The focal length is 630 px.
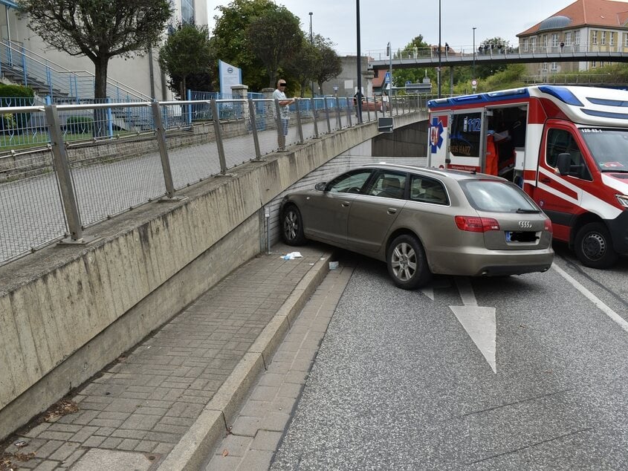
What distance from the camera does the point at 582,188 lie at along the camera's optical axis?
34.0ft

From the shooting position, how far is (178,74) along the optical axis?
29118 millimetres

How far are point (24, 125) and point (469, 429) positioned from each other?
3.83 m

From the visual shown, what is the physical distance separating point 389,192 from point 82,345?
5.52m

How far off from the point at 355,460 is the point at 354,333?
8.97 feet

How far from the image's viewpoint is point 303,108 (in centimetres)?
1521

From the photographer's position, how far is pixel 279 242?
11373mm

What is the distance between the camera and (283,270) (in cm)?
890

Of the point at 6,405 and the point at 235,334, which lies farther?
the point at 235,334

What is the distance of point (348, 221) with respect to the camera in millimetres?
9596

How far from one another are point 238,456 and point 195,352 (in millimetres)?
1666

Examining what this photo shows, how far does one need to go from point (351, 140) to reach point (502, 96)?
771 cm

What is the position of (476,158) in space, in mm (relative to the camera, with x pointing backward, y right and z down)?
(-13880, 3555, -1689)

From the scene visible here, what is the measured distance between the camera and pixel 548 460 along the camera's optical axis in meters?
3.89

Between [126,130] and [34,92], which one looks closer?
[126,130]

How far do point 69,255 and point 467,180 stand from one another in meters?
5.47

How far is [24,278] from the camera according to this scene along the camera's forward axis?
3994 millimetres

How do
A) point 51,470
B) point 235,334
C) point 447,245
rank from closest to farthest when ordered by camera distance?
point 51,470 → point 235,334 → point 447,245

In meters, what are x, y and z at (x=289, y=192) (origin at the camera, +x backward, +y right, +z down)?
(-11.58, -0.45, -0.78)

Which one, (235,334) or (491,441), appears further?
(235,334)

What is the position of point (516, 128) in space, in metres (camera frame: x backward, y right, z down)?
(-13.17, 4.21, -2.24)

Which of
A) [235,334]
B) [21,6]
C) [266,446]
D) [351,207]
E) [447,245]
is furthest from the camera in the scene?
[21,6]

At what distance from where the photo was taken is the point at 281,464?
151 inches
